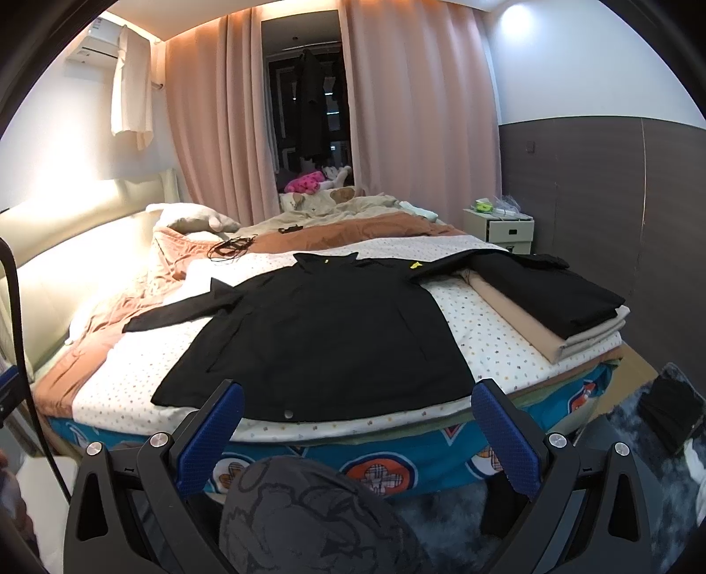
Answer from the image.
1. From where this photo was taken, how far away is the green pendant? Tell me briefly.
The camera can't see the green pendant from here.
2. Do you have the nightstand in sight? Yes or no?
Yes
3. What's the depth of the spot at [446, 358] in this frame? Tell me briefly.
The range from the camera to the spot at [446, 358] is 0.4 m.
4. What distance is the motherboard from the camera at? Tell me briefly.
I'd need a view that shows the motherboard, and this one doesn't.
